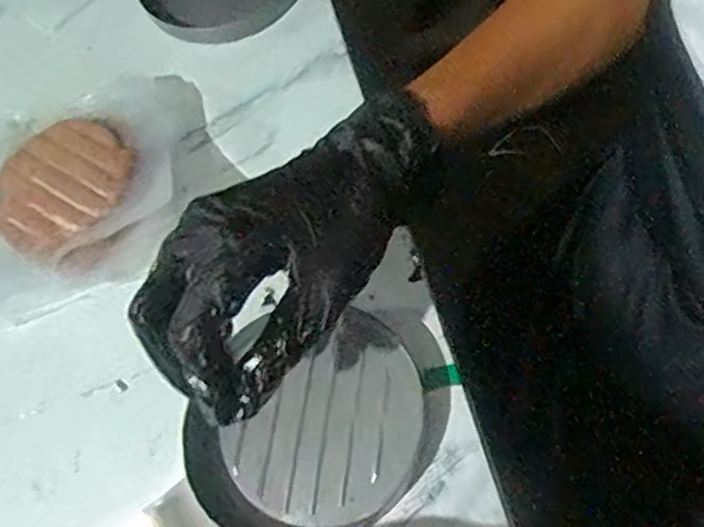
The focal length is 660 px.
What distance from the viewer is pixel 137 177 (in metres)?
0.41

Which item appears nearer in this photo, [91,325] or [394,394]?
[394,394]

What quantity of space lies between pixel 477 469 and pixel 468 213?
0.14m

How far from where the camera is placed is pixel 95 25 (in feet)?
1.67

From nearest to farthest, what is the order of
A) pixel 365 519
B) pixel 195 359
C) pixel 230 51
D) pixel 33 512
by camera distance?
pixel 195 359
pixel 365 519
pixel 33 512
pixel 230 51

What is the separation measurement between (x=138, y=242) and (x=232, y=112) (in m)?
0.11

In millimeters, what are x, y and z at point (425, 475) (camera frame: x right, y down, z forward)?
(39, 104, 329)

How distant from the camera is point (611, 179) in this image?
0.36m

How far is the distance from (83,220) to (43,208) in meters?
0.03

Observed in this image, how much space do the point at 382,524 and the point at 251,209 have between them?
0.16 metres

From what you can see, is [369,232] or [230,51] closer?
[369,232]

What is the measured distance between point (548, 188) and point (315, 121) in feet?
0.52

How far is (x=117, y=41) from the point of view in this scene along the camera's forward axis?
1.642 feet

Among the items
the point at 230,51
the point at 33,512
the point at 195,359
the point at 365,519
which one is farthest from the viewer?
the point at 230,51

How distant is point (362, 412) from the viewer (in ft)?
1.14

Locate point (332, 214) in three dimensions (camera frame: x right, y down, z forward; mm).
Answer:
(-6, -21, 293)

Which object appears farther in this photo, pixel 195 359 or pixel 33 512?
pixel 33 512

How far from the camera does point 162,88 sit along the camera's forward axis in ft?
1.53

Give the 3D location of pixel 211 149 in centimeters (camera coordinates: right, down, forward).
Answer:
(-8.1, -7.1, 43.9)

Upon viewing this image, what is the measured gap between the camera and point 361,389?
351 mm

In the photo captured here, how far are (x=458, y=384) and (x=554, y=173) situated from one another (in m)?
0.13

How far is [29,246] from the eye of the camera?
405mm

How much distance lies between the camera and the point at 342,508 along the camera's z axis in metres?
0.33
